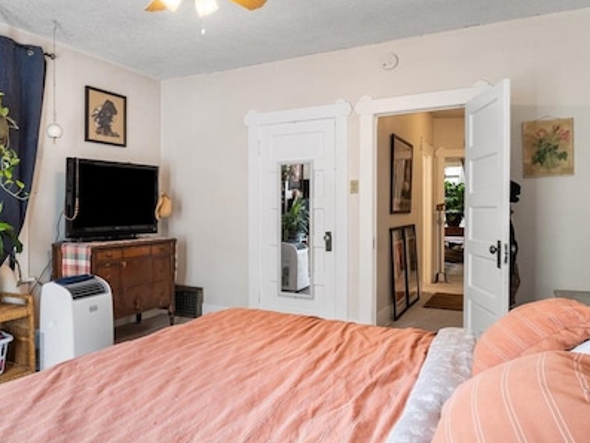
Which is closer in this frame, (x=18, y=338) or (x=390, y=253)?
(x=18, y=338)

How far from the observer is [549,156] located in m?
3.59

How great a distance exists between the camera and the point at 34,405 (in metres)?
1.30

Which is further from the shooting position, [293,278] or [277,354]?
[293,278]

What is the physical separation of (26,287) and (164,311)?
1637mm

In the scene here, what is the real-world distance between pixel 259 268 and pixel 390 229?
1.46 m

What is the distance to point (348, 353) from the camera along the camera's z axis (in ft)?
6.27

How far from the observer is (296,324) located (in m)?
2.34

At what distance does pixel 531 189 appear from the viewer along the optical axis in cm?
368

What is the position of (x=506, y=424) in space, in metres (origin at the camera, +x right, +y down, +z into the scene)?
(0.37, 0.36, 0.90)

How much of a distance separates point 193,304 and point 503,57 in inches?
143

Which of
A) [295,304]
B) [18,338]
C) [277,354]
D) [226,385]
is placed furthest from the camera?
[295,304]

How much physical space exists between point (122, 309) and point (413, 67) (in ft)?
10.5

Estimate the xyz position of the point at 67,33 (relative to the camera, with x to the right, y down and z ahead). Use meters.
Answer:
(-1.87, -1.55, 3.54)

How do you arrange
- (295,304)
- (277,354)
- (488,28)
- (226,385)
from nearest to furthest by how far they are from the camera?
1. (226,385)
2. (277,354)
3. (488,28)
4. (295,304)

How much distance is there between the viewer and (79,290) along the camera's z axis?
10.3ft

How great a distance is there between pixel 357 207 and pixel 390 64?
126 cm

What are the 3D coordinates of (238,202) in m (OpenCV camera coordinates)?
(-0.60, -0.20, 4.73)

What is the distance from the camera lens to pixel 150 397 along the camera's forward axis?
1.39 m

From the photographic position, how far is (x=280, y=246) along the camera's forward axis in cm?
457

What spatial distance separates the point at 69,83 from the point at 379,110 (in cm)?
277

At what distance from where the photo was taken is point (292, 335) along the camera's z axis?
2.14 metres

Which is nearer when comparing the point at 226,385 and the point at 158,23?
the point at 226,385
